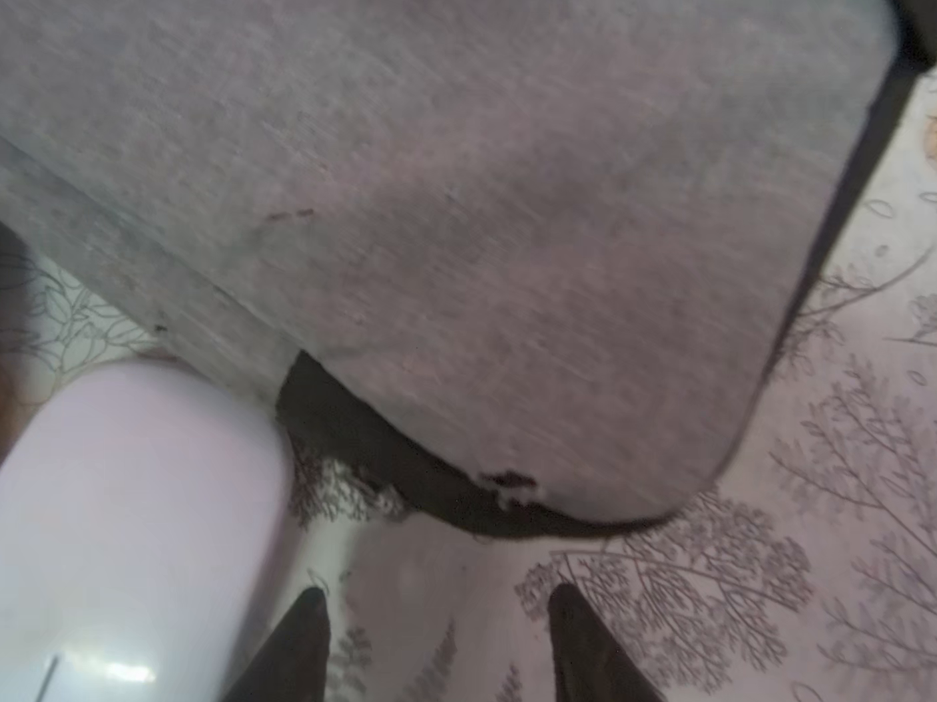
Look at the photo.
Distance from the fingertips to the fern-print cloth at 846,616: eleven centimetres.
